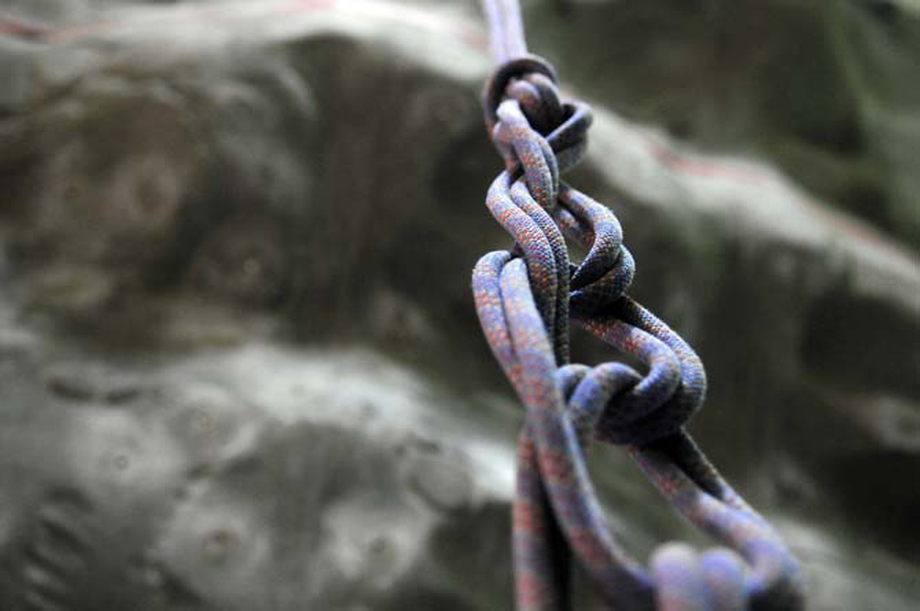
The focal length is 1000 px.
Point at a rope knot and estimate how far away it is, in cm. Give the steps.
Location: (534, 125)
Edges: (512, 59), (555, 203)
Span in pixels = √((555 − 512)² + (203 − 59)²) = 150 px
Real span ≈ 6.5 cm
Distance from the camera = focal length × real span ÷ span in pixels = 1000 × 6.5 ÷ 150 = 43.3 cm
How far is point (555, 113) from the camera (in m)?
0.440
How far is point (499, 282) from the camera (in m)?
0.340
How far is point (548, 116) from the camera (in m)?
0.439
